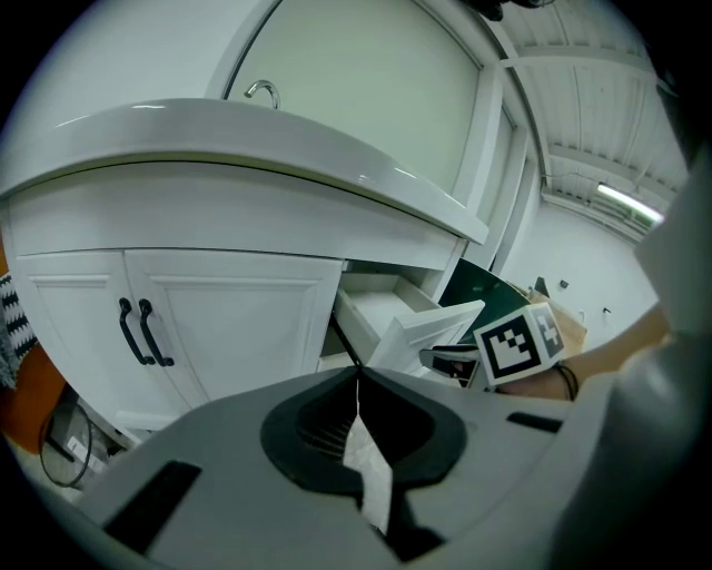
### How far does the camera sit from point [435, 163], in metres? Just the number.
1.007

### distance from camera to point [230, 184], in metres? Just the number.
0.135

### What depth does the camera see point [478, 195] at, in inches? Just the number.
45.1

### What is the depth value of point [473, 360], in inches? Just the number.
6.6

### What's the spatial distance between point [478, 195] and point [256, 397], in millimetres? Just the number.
1744

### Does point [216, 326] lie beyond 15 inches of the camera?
no

